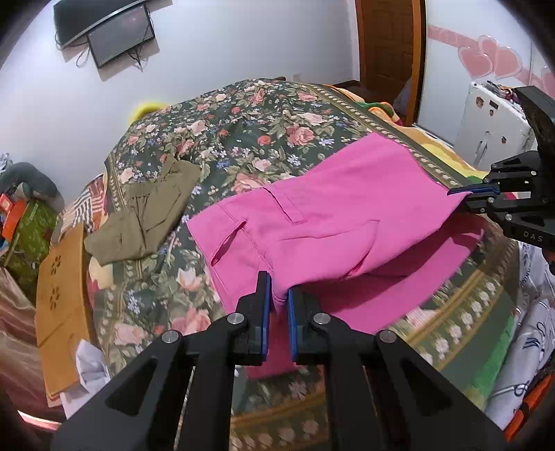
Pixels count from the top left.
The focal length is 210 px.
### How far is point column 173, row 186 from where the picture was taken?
419 mm

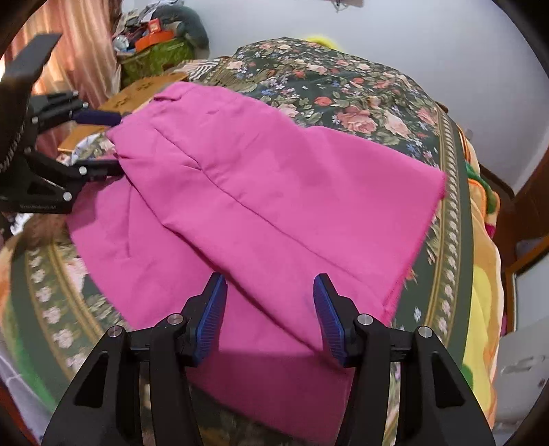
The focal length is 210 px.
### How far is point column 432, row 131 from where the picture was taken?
282 mm

